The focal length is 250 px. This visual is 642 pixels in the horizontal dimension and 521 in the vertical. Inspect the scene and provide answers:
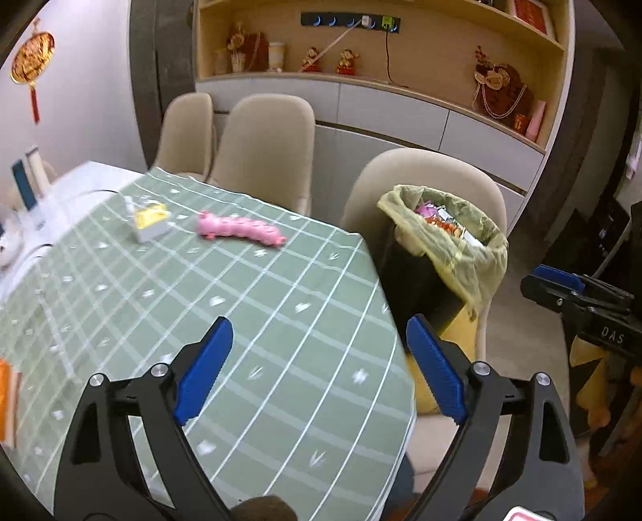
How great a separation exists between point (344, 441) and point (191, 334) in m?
0.204

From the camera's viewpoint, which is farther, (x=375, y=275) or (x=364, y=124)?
(x=364, y=124)

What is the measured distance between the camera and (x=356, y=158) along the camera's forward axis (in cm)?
95.4

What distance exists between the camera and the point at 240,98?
0.962m

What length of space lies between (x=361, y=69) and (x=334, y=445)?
1297mm

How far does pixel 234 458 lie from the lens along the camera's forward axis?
0.532 feet

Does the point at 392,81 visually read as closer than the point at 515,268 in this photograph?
Yes

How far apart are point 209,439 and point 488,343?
4.651 feet

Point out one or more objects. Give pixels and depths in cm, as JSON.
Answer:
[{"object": "small yellow-and-white box", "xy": [151, 221], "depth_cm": 34.5}, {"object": "pink segmented caterpillar-like toy", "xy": [241, 231], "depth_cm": 35.9}, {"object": "green checked tablecloth", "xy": [241, 305], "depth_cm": 28.9}, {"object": "bin", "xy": [445, 245], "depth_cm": 26.8}]

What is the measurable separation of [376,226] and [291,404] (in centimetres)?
32.8

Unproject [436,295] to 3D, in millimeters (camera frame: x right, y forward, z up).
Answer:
(182, 347, -60)

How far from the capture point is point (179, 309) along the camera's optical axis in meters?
0.272

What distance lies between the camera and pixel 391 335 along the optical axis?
27.7cm

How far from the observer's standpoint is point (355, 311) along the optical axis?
0.295 meters

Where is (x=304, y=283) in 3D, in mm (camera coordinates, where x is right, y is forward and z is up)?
(-19, 321, -35)

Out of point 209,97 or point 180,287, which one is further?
point 209,97

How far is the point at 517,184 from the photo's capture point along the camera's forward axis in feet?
2.281

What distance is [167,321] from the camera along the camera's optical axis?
0.845 feet
